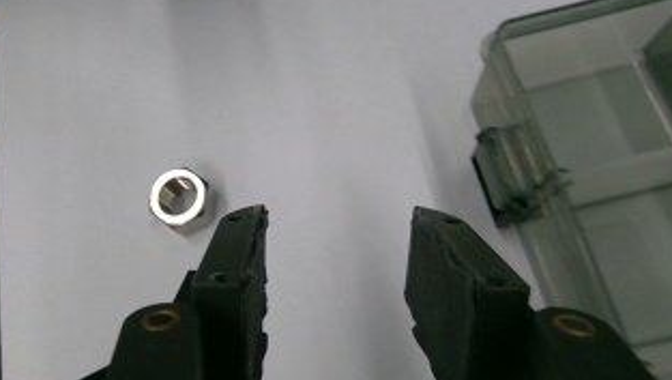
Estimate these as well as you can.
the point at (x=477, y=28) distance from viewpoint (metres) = 0.19
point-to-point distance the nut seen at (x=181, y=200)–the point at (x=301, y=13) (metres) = 0.09
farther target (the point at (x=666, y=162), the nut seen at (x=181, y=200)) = nut seen at (x=181, y=200)
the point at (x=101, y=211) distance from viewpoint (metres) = 0.18
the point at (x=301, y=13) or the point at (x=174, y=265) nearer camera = point at (x=174, y=265)
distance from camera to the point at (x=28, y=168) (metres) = 0.18
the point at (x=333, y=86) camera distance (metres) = 0.19
